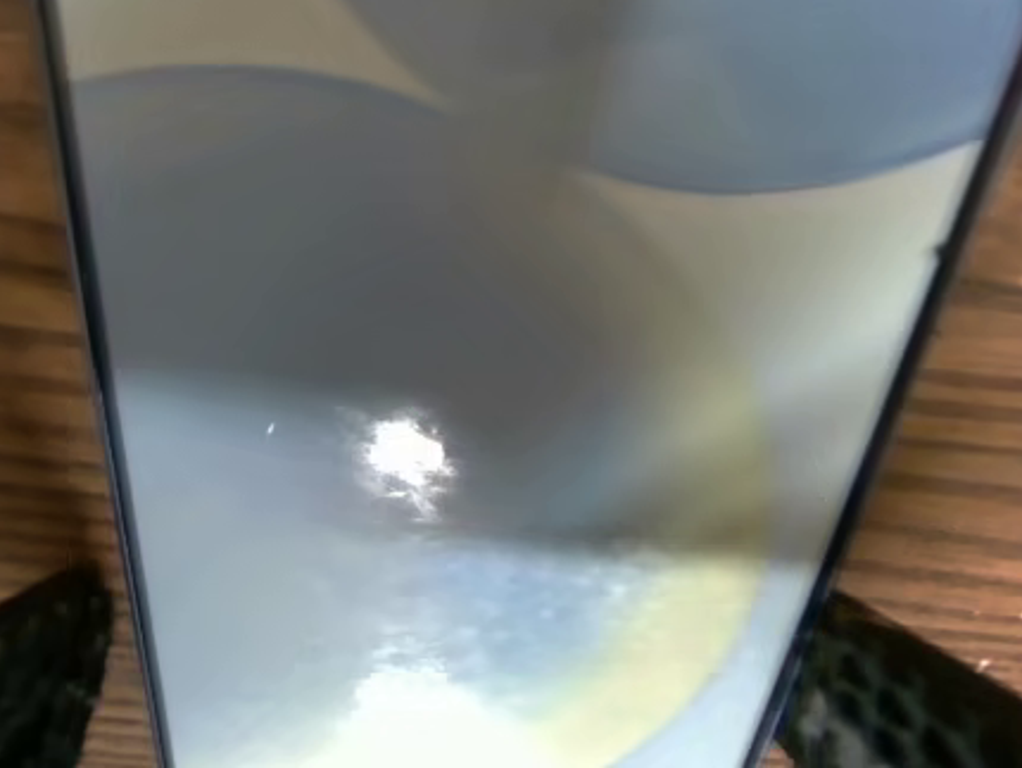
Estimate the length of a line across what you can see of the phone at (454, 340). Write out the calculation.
Real size ≈ 8.3 cm
Endpoints: (91, 340), (923, 340)
Apparent size = 923 − 91 = 832 px
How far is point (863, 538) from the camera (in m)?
0.09
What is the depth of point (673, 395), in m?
0.08
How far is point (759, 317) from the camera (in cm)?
7.4
